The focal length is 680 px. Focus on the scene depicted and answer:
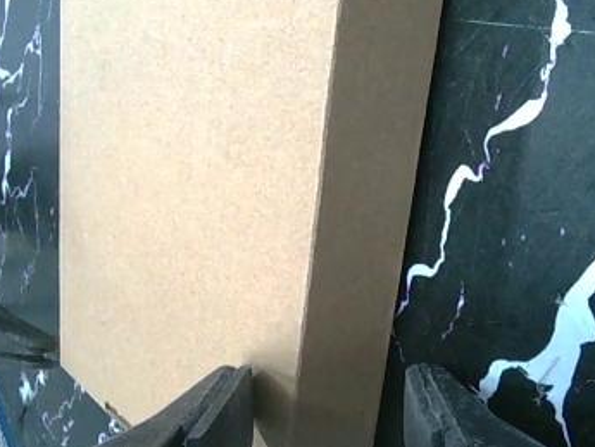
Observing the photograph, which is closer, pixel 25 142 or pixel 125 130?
pixel 125 130

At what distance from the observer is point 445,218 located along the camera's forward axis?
0.144 m

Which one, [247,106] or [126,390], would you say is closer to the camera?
[247,106]

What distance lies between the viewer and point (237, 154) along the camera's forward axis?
0.151 metres

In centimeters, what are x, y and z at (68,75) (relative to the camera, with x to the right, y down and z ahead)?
(-7.0, -4.5, 22.3)

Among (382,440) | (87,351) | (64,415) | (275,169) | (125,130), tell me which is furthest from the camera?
(64,415)

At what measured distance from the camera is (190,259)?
168 millimetres

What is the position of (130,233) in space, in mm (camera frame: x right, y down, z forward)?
(-46, 3, 193)

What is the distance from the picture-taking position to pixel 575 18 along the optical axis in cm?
11.9

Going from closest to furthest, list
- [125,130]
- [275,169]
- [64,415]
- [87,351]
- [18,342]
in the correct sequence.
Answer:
[275,169], [125,130], [87,351], [18,342], [64,415]

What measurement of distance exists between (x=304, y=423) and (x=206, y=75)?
8.0 cm

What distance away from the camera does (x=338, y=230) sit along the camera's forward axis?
136 mm

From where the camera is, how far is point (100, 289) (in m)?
0.211

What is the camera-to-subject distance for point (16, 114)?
375 millimetres

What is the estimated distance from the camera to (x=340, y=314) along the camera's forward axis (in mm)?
142

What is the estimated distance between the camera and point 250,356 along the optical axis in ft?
0.493

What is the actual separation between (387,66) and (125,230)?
9.5cm

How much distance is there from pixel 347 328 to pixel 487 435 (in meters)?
0.054

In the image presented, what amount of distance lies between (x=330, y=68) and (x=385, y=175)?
0.026 metres

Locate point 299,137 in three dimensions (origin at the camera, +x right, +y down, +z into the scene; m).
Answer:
(0.001, -0.016, 0.135)

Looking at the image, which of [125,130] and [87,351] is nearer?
[125,130]

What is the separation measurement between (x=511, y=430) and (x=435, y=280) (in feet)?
0.178

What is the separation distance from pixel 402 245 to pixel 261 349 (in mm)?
38
